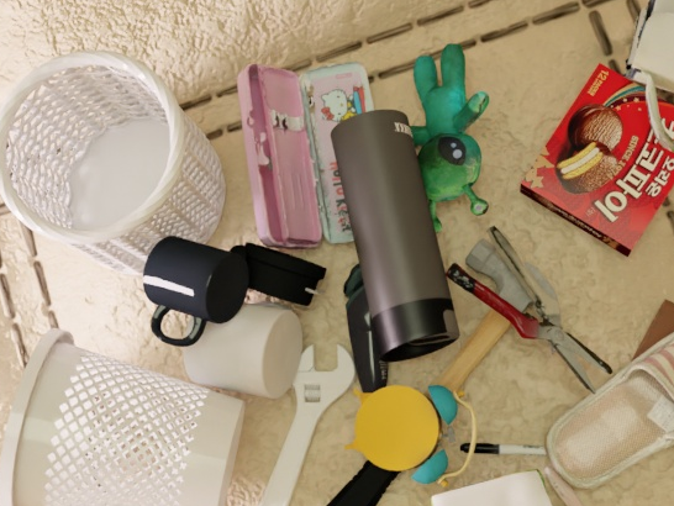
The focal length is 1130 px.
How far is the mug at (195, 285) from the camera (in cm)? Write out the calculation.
Edge pixels: (184, 238), (184, 346)
True size ~ 10.6 cm
Size in pixels = 346 - 238 = 108 px
Depth = focal length * true size / size in pixels = 1130 * 10.6 / 108 = 110.9 cm
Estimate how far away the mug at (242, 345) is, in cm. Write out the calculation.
Edge pixels: (181, 350), (303, 350)
True size ~ 12.5 cm
Size in pixels = 303 - 181 = 122 px
Depth = focal length * true size / size in pixels = 1130 * 12.5 / 122 = 115.8 cm
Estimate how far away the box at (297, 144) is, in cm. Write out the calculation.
Edge pixels: (305, 71), (305, 247)
True size ~ 18.9 cm
Size in pixels = 247 - 71 = 176 px
Depth = focal length * true size / size in pixels = 1130 * 18.9 / 176 = 121.3 cm
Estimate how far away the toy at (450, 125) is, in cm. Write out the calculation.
Edge pixels: (443, 48), (441, 228)
True size ~ 18.9 cm
Size in pixels = sqrt((443 - 441)**2 + (228 - 48)**2) = 180 px
Depth = focal length * true size / size in pixels = 1130 * 18.9 / 180 = 118.7 cm
